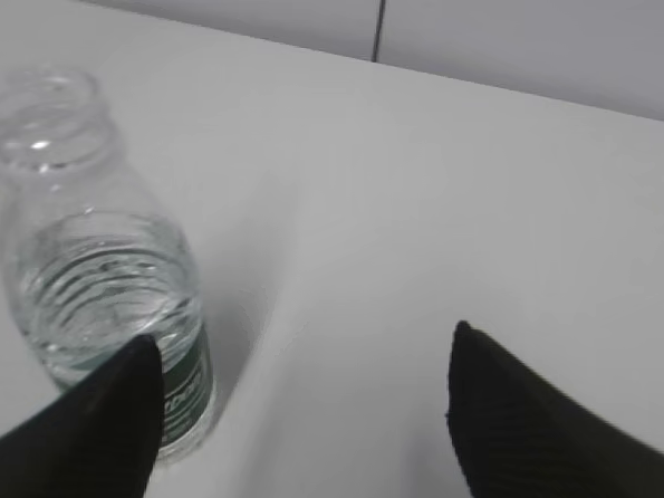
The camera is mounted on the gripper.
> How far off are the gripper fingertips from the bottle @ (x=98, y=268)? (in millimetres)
74
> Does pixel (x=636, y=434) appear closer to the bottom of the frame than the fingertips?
yes
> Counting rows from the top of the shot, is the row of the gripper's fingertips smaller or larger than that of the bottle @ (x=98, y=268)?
larger
